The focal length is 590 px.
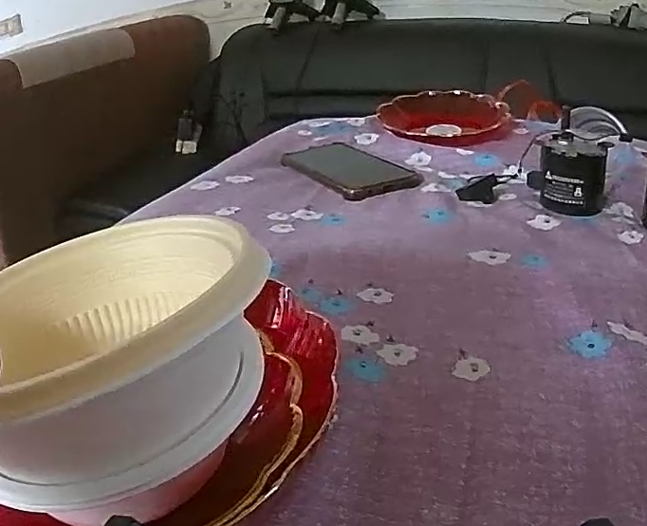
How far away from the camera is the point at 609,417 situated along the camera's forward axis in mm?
239

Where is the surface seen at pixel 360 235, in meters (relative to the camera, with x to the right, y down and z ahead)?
(0.027, -0.020, 0.439)

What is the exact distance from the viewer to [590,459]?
218mm

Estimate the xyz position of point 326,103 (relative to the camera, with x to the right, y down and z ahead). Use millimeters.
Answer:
(6, -451, 1608)

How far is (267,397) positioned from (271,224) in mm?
249

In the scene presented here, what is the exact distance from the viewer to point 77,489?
16.1 cm

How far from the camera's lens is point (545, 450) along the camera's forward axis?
228 mm

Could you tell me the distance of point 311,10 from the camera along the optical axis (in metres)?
1.697

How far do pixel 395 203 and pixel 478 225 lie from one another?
82 mm

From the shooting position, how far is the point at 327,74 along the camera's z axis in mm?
1598

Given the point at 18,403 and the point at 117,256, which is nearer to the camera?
the point at 18,403

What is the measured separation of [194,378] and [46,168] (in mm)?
1357

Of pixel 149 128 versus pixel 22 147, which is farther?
pixel 149 128

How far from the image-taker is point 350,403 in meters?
0.268

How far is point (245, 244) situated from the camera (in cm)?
20.4

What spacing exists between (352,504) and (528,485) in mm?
72

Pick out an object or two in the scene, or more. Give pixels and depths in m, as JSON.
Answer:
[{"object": "phone", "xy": [354, 172], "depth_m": 0.566}, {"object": "cream bowl", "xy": [120, 303], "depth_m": 0.258}, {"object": "white bowl", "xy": [140, 426], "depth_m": 0.163}, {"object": "red plates", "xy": [292, 370], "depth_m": 0.249}, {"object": "purple flowered tablecloth", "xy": [557, 426], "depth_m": 0.240}, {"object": "pink bowl", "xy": [169, 494], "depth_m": 0.180}]

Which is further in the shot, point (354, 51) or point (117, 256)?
point (354, 51)
